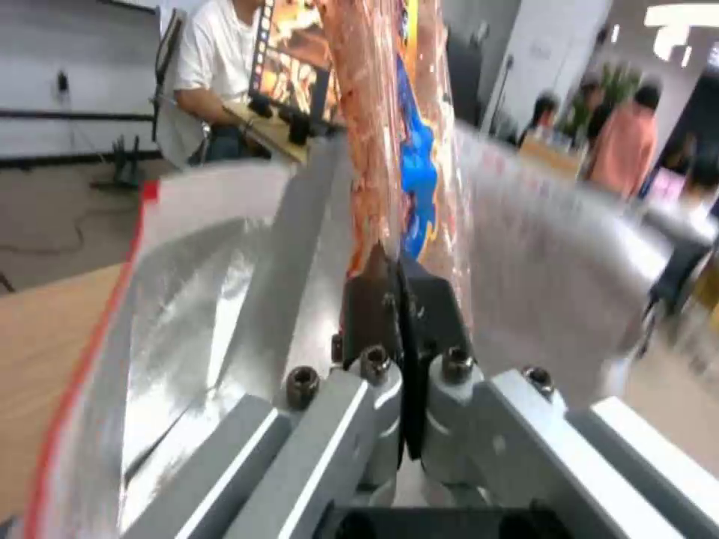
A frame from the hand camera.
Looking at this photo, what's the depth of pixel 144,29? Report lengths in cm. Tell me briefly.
From where the picture was taken, pixel 144,29 is about 251.1 centimeters away.
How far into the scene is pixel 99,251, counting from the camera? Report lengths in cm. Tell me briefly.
From where the picture was taken, pixel 99,251 is about 193.7 centimeters away.
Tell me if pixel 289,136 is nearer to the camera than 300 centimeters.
yes
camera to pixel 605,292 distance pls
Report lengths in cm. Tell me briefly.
The camera is separated from pixel 605,292 by 23.5 centimeters.
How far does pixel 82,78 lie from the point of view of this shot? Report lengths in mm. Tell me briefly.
From where the picture was taken, pixel 82,78 is about 2336 millimeters away.
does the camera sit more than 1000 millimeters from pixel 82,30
yes
